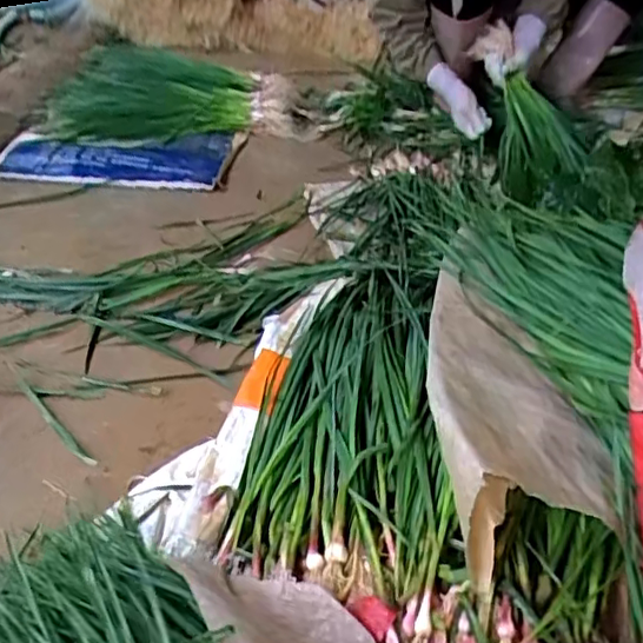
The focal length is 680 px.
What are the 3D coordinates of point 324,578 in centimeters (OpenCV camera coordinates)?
(0.3, 21.9, 57.9)

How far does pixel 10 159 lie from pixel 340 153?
0.724 metres

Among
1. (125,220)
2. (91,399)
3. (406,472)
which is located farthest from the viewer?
(125,220)

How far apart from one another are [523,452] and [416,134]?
1188 millimetres

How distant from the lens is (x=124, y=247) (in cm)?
124.6

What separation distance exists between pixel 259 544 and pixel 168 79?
1402 mm

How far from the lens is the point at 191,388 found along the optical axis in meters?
0.908

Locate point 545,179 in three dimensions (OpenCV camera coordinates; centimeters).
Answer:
(32.5, -20.6, 98.6)

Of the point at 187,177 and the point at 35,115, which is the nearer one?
the point at 187,177

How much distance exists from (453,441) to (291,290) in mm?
510

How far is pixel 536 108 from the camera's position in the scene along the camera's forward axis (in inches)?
53.54

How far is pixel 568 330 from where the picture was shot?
723 mm

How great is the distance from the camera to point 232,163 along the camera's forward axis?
1448mm

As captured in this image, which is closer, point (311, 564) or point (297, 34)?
point (311, 564)

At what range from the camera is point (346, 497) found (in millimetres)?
641

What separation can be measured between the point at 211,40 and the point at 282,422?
68.85 inches

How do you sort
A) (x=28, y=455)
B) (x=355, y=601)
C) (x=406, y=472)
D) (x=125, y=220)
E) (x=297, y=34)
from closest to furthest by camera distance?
1. (x=355, y=601)
2. (x=406, y=472)
3. (x=28, y=455)
4. (x=125, y=220)
5. (x=297, y=34)

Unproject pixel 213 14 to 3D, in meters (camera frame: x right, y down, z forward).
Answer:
(-0.332, -0.944, 2.094)

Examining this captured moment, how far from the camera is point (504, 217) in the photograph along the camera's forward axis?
912 millimetres

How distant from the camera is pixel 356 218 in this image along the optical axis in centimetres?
130.9

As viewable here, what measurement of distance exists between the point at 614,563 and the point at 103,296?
80.8 cm

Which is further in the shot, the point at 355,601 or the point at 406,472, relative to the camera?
the point at 406,472

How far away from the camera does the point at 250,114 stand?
1.635m
